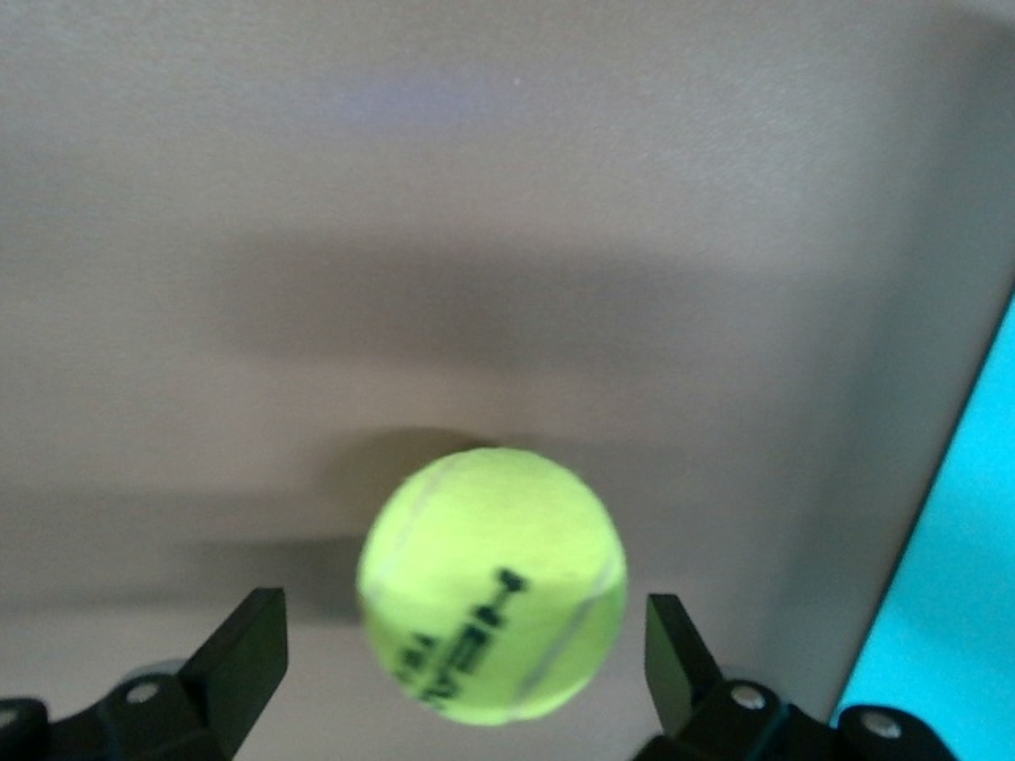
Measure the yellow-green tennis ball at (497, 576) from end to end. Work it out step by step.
True span: about 6.4 cm
Edge pixels: (423, 701), (563, 468)
Apparent span = sqrt((563 - 423)^2 + (701 - 468)^2) = 272 px
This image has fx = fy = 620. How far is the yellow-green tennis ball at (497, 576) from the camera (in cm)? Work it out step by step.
Depth = focal length * true span / apparent span = 620 * 6.4 / 272 = 14.6 cm
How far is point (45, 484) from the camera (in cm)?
15.3
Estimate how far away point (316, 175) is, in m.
0.145
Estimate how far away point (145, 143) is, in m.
0.134
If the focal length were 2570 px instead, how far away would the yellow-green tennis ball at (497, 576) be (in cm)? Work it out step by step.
Depth = focal length * true span / apparent span = 2570 * 6.4 / 272 = 60.5 cm
